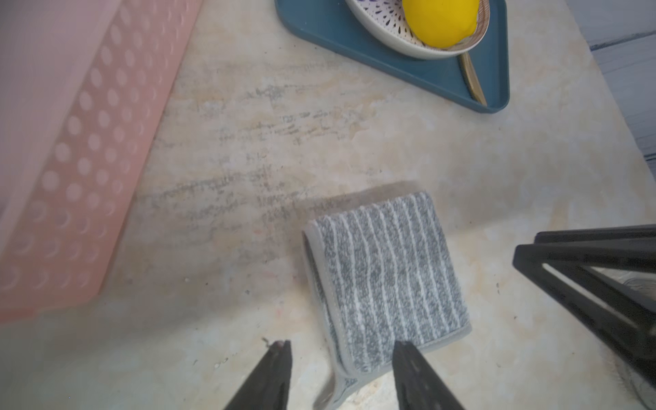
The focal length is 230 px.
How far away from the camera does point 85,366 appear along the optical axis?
0.480ft

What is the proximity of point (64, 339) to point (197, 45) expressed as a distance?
23.5 centimetres

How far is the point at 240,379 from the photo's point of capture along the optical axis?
166 millimetres

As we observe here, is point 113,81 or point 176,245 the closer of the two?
point 113,81

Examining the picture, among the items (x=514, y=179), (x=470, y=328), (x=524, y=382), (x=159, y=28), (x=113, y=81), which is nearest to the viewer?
(x=113, y=81)

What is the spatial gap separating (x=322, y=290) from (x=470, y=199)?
0.197 m

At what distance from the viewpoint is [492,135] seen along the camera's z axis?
291mm

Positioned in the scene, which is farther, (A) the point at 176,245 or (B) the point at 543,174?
(B) the point at 543,174

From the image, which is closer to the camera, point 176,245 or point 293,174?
point 176,245

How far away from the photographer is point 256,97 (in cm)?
21.7

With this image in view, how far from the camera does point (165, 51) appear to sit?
18.0cm

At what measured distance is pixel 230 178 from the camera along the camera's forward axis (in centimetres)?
19.5

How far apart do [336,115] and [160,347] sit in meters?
0.232

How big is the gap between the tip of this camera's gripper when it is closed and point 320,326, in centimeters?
9.8

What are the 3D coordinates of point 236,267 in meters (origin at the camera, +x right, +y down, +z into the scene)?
(-0.075, 0.042, 0.181)

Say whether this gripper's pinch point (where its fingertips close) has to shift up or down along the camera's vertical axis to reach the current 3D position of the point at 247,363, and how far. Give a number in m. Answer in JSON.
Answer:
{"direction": "down", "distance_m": 0.055}

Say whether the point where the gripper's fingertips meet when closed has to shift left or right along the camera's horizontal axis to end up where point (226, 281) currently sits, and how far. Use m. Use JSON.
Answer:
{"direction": "left", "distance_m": 0.082}

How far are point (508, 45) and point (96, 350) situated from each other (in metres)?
0.562

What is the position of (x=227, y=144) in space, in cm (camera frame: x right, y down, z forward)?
(-9.1, -5.4, 20.1)

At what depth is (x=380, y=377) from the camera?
0.622 feet

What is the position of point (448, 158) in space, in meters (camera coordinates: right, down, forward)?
(0.135, -0.056, 0.264)

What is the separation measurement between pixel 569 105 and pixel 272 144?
447 mm

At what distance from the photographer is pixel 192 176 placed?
7.39 inches

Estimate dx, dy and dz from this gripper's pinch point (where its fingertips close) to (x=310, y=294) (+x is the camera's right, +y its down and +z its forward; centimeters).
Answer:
(-1.7, 1.5, 9.5)

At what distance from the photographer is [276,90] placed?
225 millimetres

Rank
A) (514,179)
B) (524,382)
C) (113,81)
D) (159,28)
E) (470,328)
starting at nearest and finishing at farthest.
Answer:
(113,81) → (159,28) → (470,328) → (524,382) → (514,179)

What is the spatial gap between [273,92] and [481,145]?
25.0 cm
